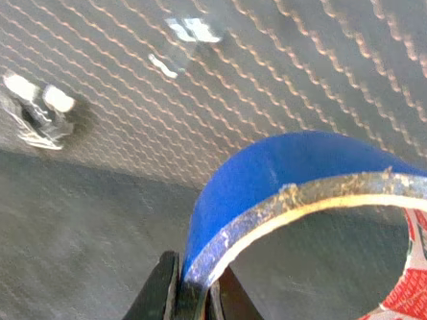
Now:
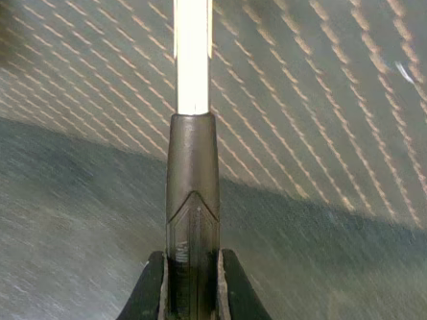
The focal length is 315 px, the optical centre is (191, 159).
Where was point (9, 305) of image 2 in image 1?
out of view
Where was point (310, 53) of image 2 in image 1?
out of view
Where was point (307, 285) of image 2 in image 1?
out of view
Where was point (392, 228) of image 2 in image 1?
out of view
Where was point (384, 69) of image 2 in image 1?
out of view
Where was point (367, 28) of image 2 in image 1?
out of view
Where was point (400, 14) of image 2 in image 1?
out of view
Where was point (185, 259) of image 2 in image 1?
moved
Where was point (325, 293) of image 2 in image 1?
out of view
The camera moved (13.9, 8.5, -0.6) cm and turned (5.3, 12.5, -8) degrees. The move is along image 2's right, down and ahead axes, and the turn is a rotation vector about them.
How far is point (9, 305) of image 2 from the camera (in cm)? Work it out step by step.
Same point in image 1: out of view, so can't triangulate
Estimated depth ≈ 28.9 cm
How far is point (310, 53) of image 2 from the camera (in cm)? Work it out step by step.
Same point in image 1: out of view, so can't triangulate
Estimated depth ≈ 23.3 cm
